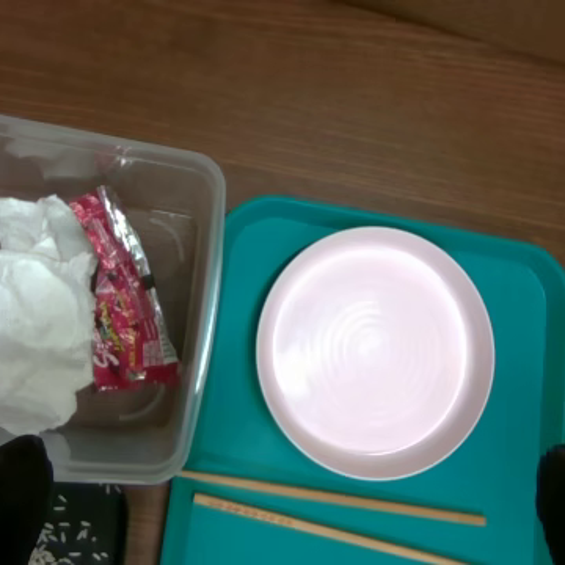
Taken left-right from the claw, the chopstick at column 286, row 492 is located 0.7 centimeters to the left.
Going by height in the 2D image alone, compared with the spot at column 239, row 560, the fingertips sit higher.
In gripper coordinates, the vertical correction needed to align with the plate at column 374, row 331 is 13.7 centimeters down.
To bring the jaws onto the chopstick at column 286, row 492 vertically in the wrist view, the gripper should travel 22.6 centimeters down.
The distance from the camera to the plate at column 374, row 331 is 40.0 centimeters.
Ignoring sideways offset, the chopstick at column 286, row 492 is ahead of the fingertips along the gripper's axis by 19.5 centimeters.
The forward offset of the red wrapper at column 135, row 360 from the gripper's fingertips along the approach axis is 22.1 centimeters.
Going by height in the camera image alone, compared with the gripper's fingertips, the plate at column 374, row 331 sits higher.
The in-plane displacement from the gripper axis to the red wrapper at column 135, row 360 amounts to 11.0 centimeters to the left and 12.9 centimeters down.
